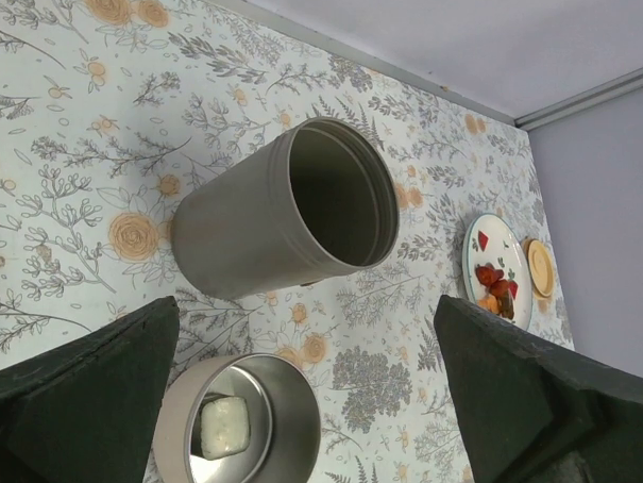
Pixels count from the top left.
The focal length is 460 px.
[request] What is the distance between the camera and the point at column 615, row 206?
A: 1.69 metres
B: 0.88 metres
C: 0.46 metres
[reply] B
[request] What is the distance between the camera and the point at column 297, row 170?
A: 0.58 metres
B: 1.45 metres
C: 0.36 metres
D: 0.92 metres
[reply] C
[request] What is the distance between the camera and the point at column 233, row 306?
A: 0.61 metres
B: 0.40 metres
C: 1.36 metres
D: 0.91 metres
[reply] B
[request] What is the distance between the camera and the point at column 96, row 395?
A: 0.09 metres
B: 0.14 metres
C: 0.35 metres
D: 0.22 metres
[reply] A
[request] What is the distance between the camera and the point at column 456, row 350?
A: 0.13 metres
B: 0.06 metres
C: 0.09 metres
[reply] A
